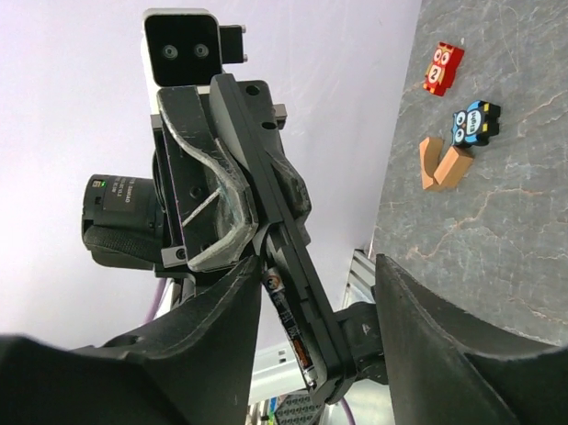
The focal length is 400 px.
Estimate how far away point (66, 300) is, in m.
0.667
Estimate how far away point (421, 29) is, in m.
0.678
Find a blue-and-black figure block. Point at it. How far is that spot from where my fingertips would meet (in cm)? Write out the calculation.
Where the fingertips would meet: pixel (318, 264), depth ≈ 14.9 cm
Blue-and-black figure block: pixel (477, 126), depth ≈ 48.5 cm
Ahead = object depth - fingertip depth = 48.5 - 14.9 = 33.6 cm
Right of the fingertips ≈ 19.1 cm
Down from the fingertips ≈ -13.0 cm
Straight-line distance = √(ahead² + right² + down²) = √(33.6² + 19.1² + (-13.0)²) = 40.8 cm
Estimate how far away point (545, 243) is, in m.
0.397
